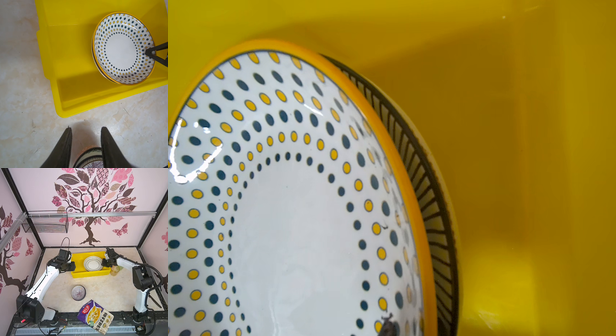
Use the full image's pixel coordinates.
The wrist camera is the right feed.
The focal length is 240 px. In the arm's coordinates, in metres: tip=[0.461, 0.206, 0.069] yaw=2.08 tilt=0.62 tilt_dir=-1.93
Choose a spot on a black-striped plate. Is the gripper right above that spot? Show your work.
Black-striped plate: at (435, 197)
Going straight down, the gripper lands at: (408, 332)
Error right in the picture ≈ 0.013 m
Error up in the picture ≈ 0.050 m
Picture right, in the arm's axes = (cos(yaw), sin(yaw)) = (cos(2.08), sin(2.08)) = (-0.487, 0.873)
Picture up, in the arm's axes = (-sin(yaw), cos(yaw)) = (-0.873, -0.487)
Move = error right × picture right + error up × picture up = 0.013 × (-0.487, 0.873) + 0.050 × (-0.873, -0.487) = (-0.050, -0.013) m
Goal = tip + move = (0.461, 0.206) + (-0.050, -0.013) = (0.411, 0.193) m
Distance to move = √((-0.050)² + (-0.013)²) = 0.052 m
Lined up (within 0.02 m)? 0.052 ≥ 0.02, so no
